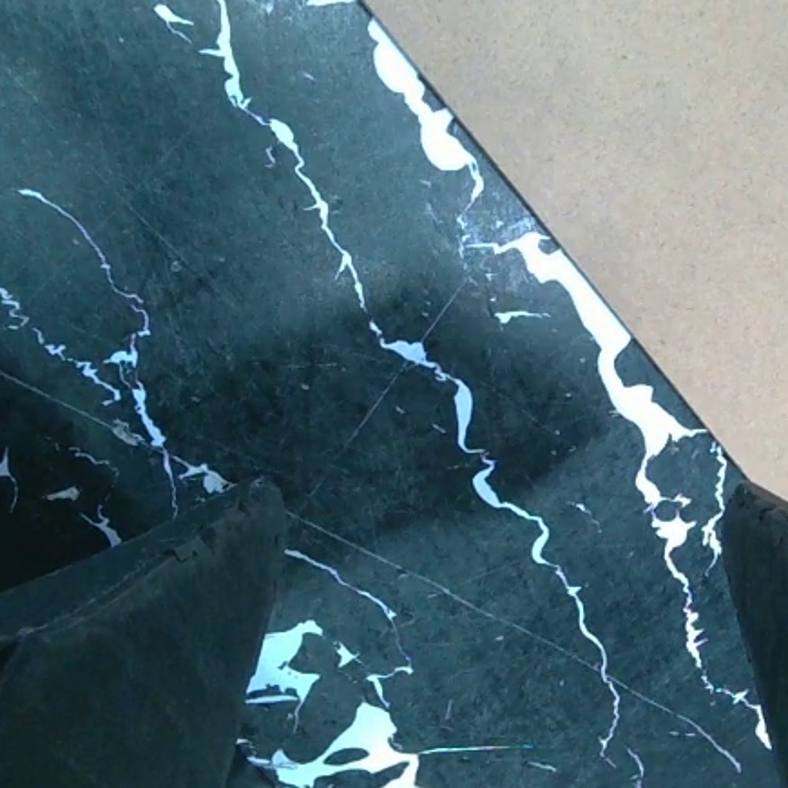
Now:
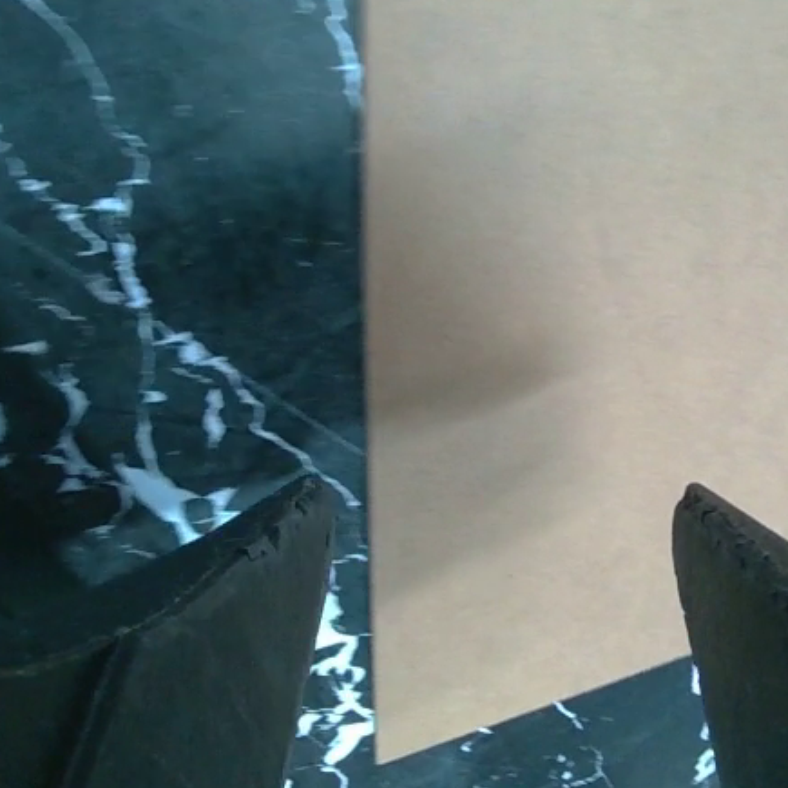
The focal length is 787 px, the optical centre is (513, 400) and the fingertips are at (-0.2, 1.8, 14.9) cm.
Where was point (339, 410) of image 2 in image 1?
[361, 523]
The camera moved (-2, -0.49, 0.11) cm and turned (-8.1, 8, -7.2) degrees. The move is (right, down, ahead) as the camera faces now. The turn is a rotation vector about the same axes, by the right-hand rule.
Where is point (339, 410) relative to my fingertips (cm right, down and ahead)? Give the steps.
Same point in image 1: (361, 523)
Lens distortion: small
With the camera's turn undone = (361, 523) rotated by (8.1, -8, 7.2) degrees = (238, 386)
Parallax in x = 238 − 339 = -101 px
Pixels from centre = 238 − 513 = -275 px
Depth = (focal length × move right − pixels from centre × move ahead) / parallax = (787 × (-2) − (-275) × 0.11) / (-101) = (-1574 − (-30.25)) / (-101) = -1543.75 / (-101) = 15.3 cm
Right of the camera = (x − centre x) × depth / focal length = (339 − 513) × 15.3 / 787 = -3.4 cm
Down from the camera = (y − centre y) × depth / focal length = (410 − 400) × 15.3 / 787 = 0.2 cm
From the fingertips = (right, down, depth) − fingertips = (-3.4, 0.2, 15.3) − (-0.2, 1.8, 14.9) = (-3.2, -1.6, 0.4) cm
Between the fingers? maybe
